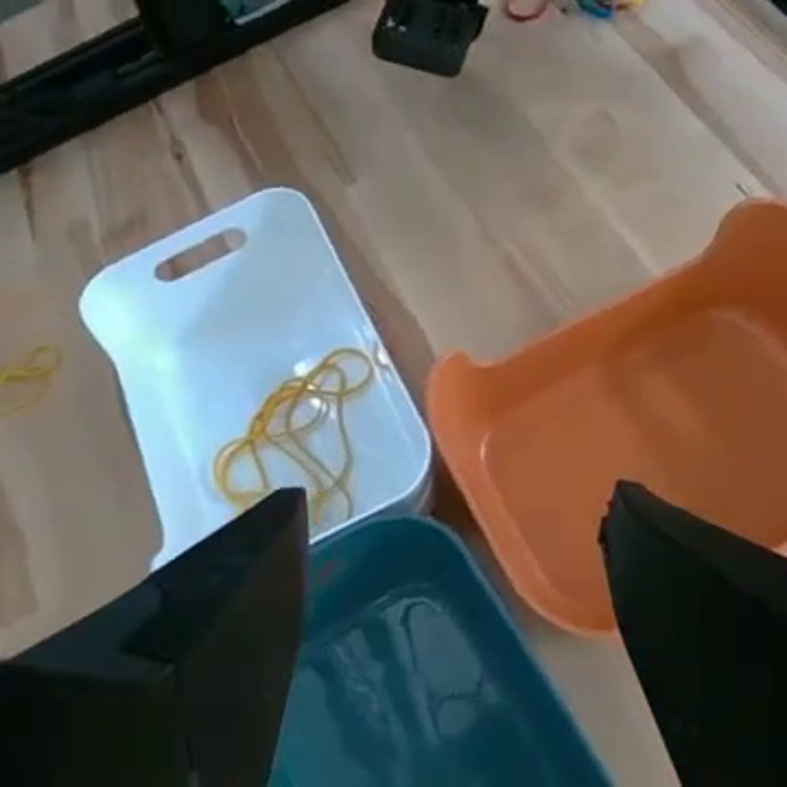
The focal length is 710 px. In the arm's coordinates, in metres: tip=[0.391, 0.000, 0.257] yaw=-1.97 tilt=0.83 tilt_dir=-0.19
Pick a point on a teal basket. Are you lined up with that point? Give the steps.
Teal basket: at (425, 707)
Going straight down, the gripper lands at: (536, 651)
Offset right in the picture ≈ -0.057 m
Offset up in the picture ≈ -0.019 m
Picture right, in the arm's axes = (cos(yaw), sin(yaw)) = (cos(-1.97), sin(-1.97)) = (-0.389, -0.921)
Picture up, in the arm's axes = (-sin(yaw), cos(yaw)) = (0.921, -0.389)
Move = offset right * picture right + offset up * picture up = -0.057 * (-0.389, -0.921) + (-0.019) * (0.921, -0.389) = (0.005, 0.060) m
Target = tip + move = (0.391, 0.000) + (0.005, 0.060) = (0.396, 0.060) m
Length of the move = sqrt(0.005^2 + 0.060^2) = 0.060 m
Lined up (within 0.02 m)? 0.060 >= 0.02, so no
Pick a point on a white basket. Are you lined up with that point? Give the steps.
White basket: at (206, 335)
Going straight down, the gripper lands at: (536, 651)
Offset right in the picture ≈ -0.193 m
Offset up in the picture ≈ 0.196 m
Picture right, in the arm's axes = (cos(yaw), sin(yaw)) = (cos(-1.97), sin(-1.97)) = (-0.389, -0.921)
Picture up, in the arm's axes = (-sin(yaw), cos(yaw)) = (0.921, -0.389)
Move = offset right * picture right + offset up * picture up = -0.193 * (-0.389, -0.921) + 0.196 * (0.921, -0.389) = (0.256, 0.102) m
Target = tip + move = (0.391, 0.000) + (0.256, 0.102) = (0.647, 0.102) m
Length of the move = sqrt(0.256^2 + 0.102^2) = 0.276 m
Lined up (within 0.02 m)? 0.276 >= 0.02, so no
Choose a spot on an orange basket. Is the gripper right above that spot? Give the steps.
Orange basket: at (757, 390)
Going straight down, the gripper lands at: (536, 651)
Offset right in the picture ≈ 0.122 m
Offset up in the picture ≈ 0.135 m
Picture right, in the arm's axes = (cos(yaw), sin(yaw)) = (cos(-1.97), sin(-1.97)) = (-0.389, -0.921)
Picture up, in the arm's axes = (-sin(yaw), cos(yaw)) = (0.921, -0.389)
Move = offset right * picture right + offset up * picture up = 0.122 * (-0.389, -0.921) + 0.135 * (0.921, -0.389) = (0.077, -0.165) m
Target = tip + move = (0.391, 0.000) + (0.077, -0.165) = (0.468, -0.165) m
Length of the move = sqrt(0.077^2 + (-0.165)^2) = 0.182 m
Lined up (within 0.02 m)? 0.182 >= 0.02, so no
